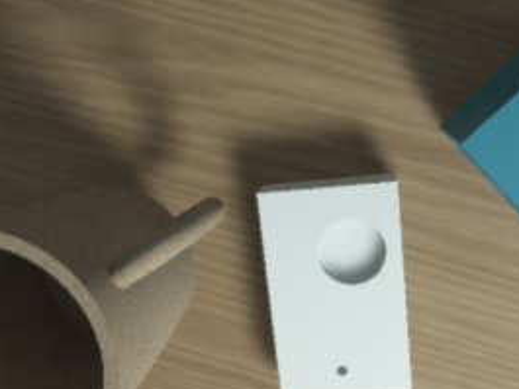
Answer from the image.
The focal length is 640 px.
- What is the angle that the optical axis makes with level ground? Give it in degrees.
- 76°
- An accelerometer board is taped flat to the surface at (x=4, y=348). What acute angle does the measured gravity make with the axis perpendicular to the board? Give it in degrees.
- 87°
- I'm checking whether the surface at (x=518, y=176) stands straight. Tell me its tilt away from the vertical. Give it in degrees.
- 90°
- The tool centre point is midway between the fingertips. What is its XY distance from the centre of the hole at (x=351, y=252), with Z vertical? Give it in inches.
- 1 inch
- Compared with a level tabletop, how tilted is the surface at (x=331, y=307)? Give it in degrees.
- 0°
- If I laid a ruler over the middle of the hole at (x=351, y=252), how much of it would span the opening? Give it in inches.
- 1 inch
